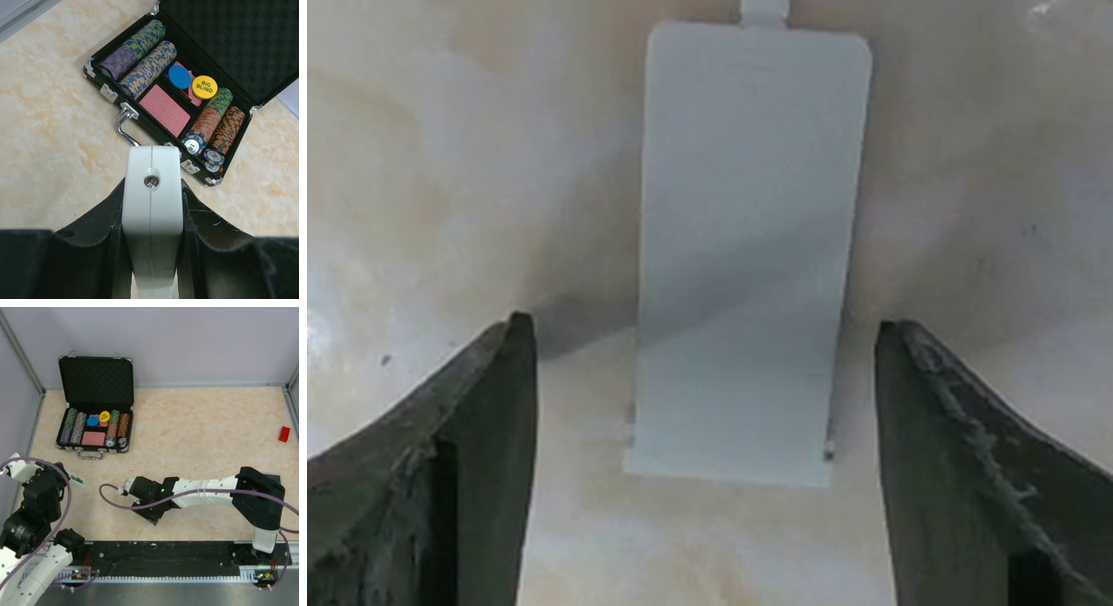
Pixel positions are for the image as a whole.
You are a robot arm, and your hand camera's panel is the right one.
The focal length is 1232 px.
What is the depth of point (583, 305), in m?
0.150
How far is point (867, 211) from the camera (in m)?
0.142
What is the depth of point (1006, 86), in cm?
13.4
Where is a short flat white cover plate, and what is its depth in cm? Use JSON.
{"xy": [748, 240], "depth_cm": 14.4}
